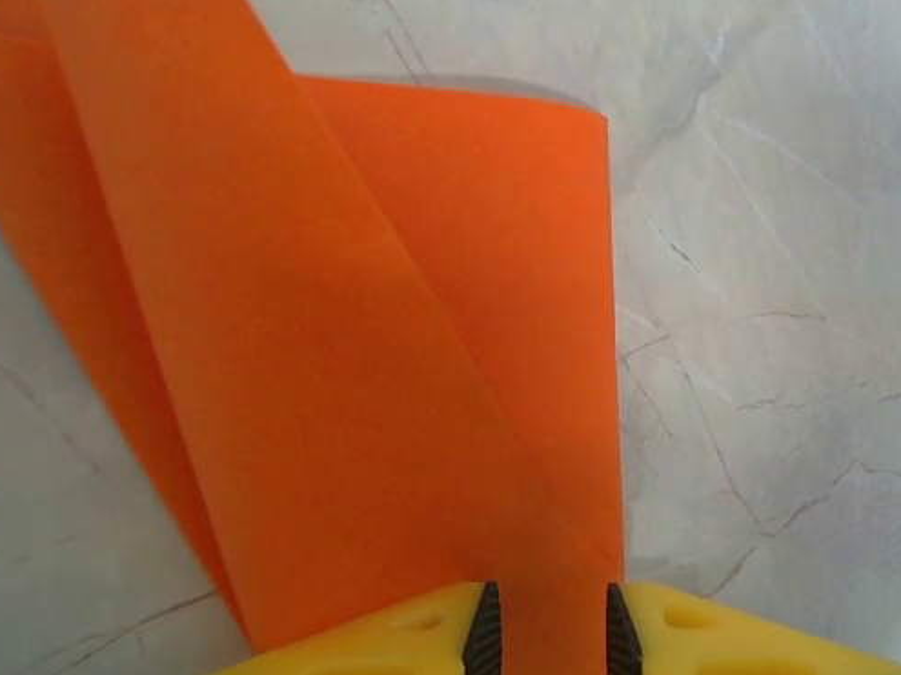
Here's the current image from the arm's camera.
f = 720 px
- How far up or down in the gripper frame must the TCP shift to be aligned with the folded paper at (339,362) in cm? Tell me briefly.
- 3.6 cm up relative to the gripper axis.
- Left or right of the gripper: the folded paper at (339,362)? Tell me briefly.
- left
